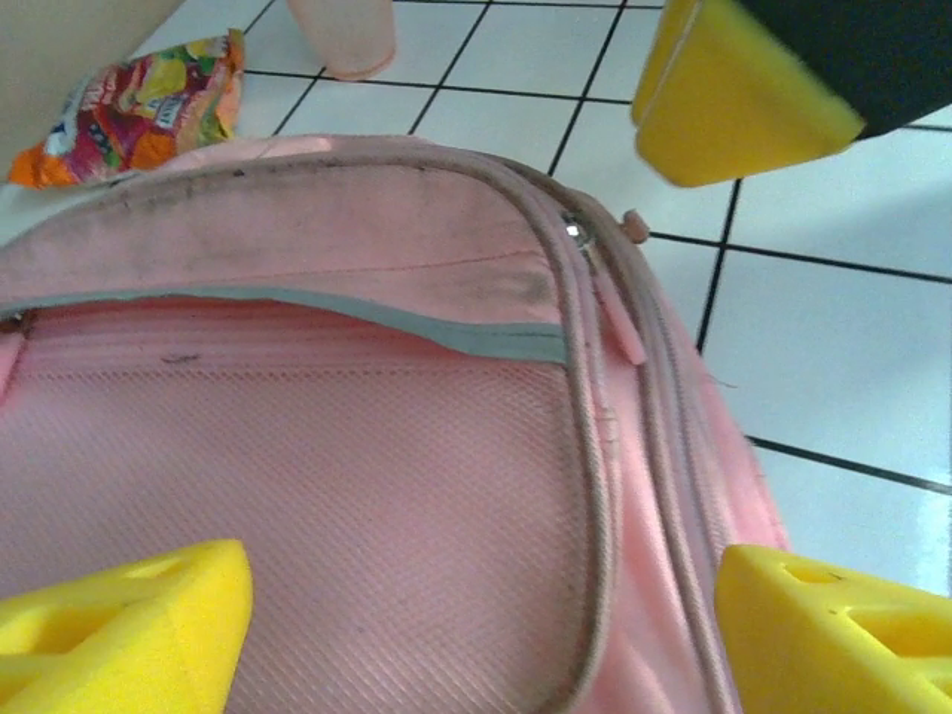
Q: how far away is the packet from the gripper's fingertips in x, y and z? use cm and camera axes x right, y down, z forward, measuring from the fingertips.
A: (-22.6, -19.9, 29.4)
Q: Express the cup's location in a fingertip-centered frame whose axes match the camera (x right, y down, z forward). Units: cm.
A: (-8.7, -25.2, 29.2)
